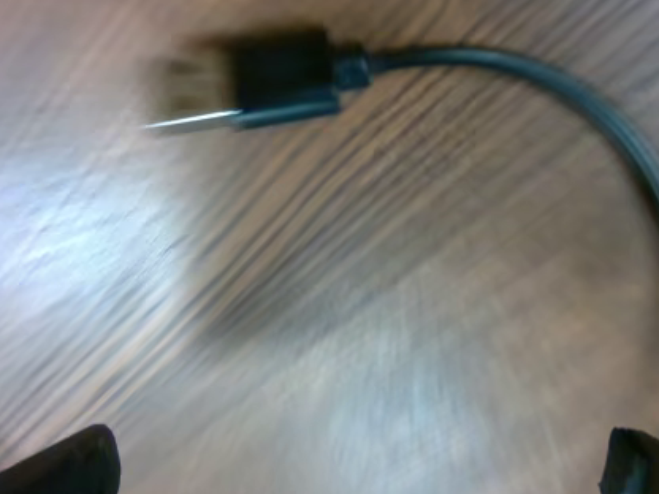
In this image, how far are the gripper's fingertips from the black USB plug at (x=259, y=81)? 7.0cm
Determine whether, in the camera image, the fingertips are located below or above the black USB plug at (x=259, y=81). below
